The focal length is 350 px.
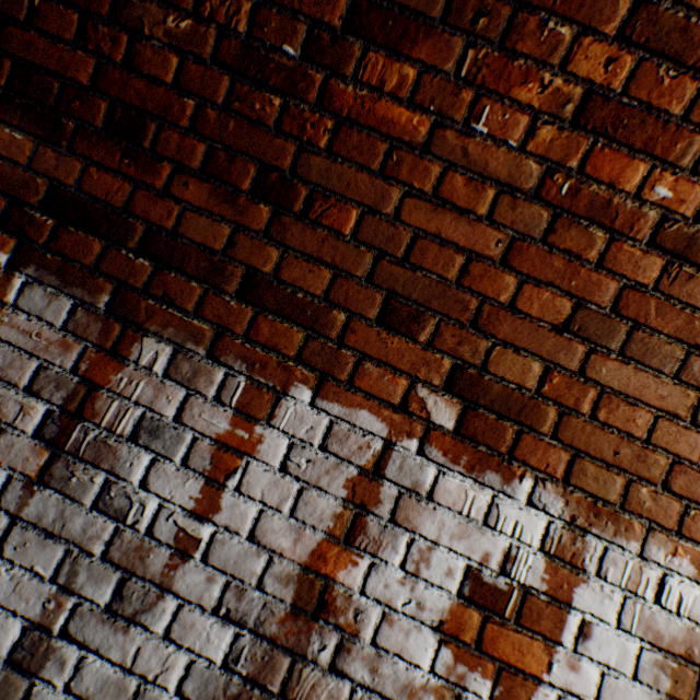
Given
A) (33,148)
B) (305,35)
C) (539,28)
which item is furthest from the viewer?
(33,148)

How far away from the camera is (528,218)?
3.04 ft

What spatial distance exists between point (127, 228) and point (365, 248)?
2.23ft

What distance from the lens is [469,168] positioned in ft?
3.03

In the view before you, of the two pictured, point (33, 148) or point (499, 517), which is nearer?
point (499, 517)

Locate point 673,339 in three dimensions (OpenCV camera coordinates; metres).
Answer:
(0.85, -0.03, 0.92)

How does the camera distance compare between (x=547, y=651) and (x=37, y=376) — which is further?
(x=37, y=376)

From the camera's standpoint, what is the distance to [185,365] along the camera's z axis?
957mm

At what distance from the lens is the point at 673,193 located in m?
0.88

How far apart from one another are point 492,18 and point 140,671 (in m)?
1.78

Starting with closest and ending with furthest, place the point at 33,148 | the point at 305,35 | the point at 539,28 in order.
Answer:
the point at 539,28
the point at 305,35
the point at 33,148

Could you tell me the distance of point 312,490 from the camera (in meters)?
0.92

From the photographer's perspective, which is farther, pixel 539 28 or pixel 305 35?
pixel 305 35

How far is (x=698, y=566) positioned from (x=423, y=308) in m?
0.97

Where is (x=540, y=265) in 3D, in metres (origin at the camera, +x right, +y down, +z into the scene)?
(0.51, -0.23, 0.94)

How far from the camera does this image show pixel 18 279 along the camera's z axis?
981mm

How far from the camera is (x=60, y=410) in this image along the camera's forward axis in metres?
0.93

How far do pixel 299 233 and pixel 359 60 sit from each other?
1.52ft

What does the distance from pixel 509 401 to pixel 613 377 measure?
0.93 ft

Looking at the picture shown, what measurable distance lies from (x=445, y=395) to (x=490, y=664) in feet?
2.18

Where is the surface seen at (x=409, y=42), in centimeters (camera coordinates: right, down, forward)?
(15, -78, 88)

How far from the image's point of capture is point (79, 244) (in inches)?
39.1

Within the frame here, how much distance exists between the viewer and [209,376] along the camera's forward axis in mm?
954
